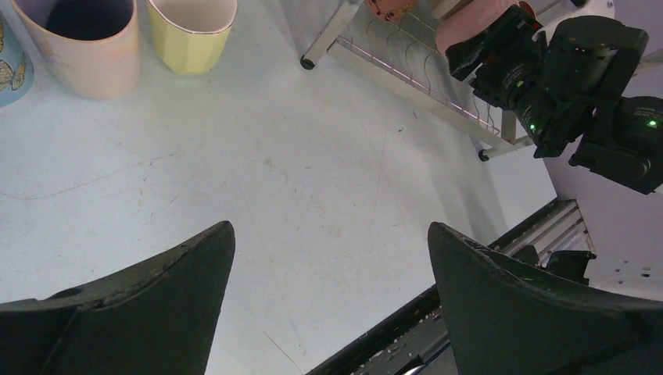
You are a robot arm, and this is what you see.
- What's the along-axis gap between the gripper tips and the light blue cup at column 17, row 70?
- 0.198 metres
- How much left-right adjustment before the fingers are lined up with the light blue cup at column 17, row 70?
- 0.287 metres left
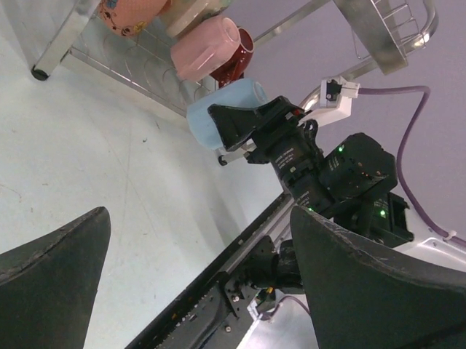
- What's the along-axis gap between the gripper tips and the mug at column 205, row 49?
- 0.414 metres
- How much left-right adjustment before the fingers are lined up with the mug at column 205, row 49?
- 0.009 metres right
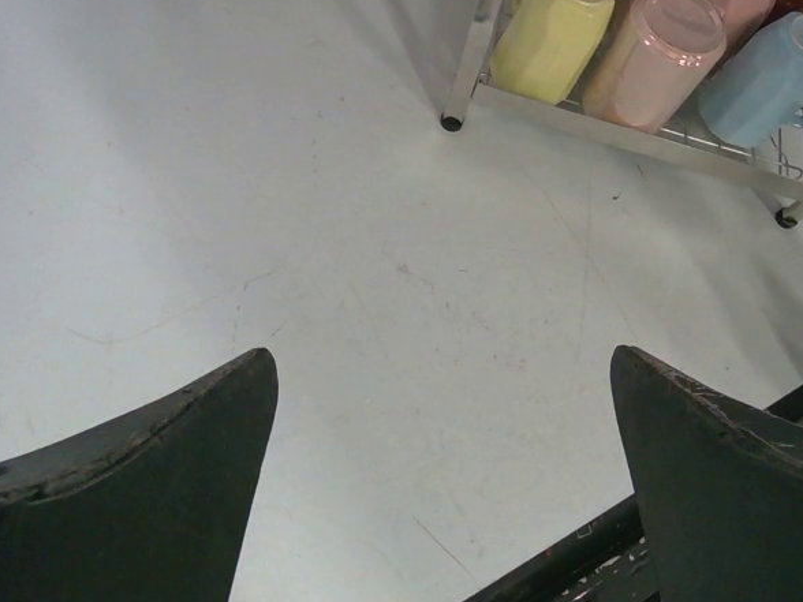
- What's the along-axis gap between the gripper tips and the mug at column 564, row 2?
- 0.390 metres
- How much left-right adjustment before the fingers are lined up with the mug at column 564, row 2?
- 0.098 metres right
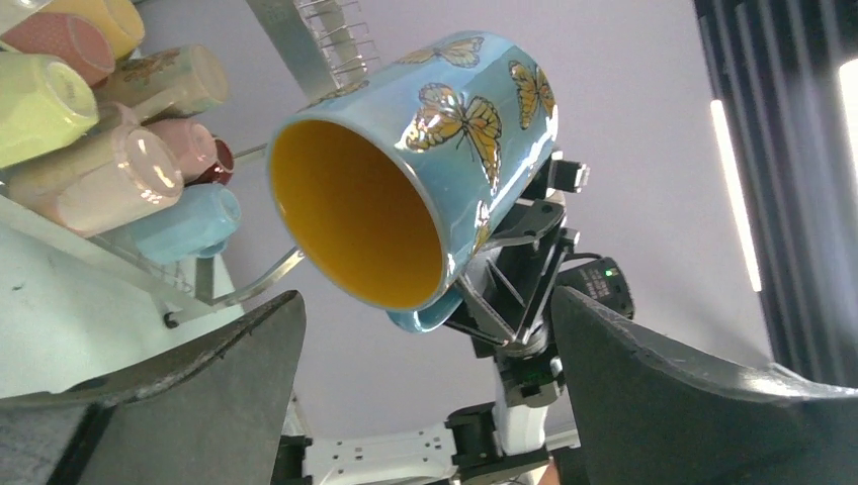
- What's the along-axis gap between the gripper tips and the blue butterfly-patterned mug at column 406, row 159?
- 0.022 metres
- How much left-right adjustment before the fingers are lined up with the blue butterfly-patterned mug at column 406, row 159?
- 0.006 metres left
